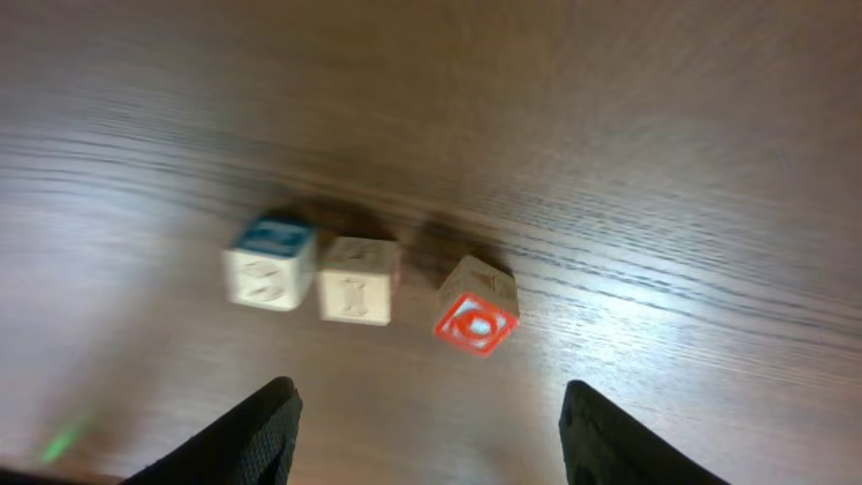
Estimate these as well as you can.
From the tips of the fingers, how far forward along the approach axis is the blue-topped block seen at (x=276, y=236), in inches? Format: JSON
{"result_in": 4.0}

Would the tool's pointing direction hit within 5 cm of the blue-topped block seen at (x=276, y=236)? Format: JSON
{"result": false}

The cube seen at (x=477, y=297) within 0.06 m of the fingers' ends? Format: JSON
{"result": false}

